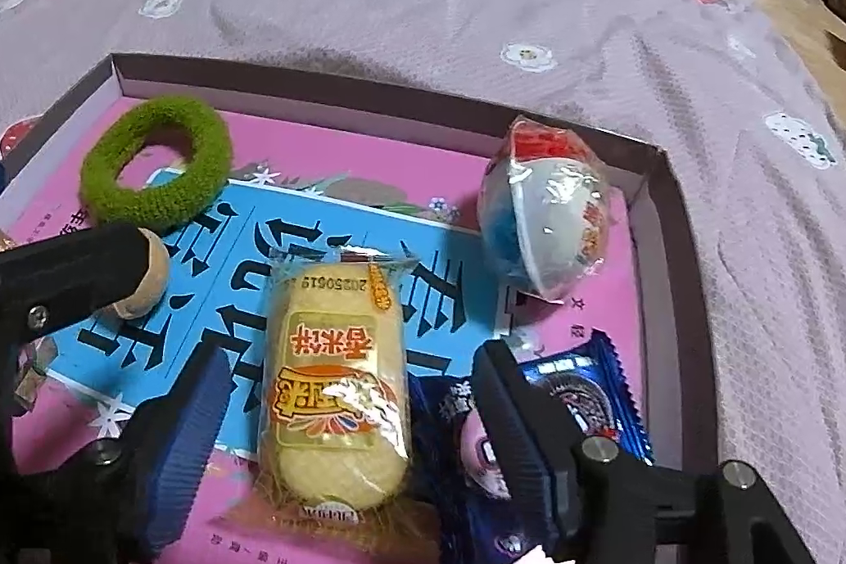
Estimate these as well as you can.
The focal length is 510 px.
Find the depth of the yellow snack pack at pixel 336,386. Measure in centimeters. Estimated at 13.3 centimeters.
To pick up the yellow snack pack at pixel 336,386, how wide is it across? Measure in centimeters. I'd say 4.0 centimeters.
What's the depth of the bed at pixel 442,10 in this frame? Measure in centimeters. 33.9 centimeters or so.
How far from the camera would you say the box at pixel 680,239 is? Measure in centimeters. 17.9 centimeters.
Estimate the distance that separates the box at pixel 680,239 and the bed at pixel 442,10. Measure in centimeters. Approximately 23.8 centimeters.
